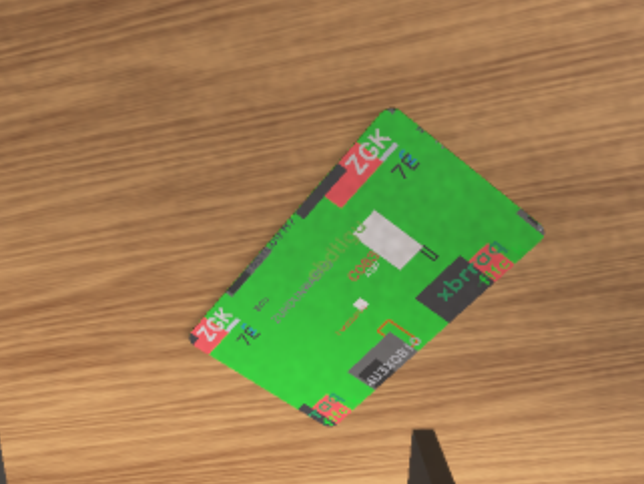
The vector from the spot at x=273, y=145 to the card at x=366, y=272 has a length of 4 centimetres.
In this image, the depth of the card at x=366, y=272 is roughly 21 centimetres.
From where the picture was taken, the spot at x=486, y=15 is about 18 centimetres away.
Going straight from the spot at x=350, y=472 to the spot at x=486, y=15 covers 14 centimetres.
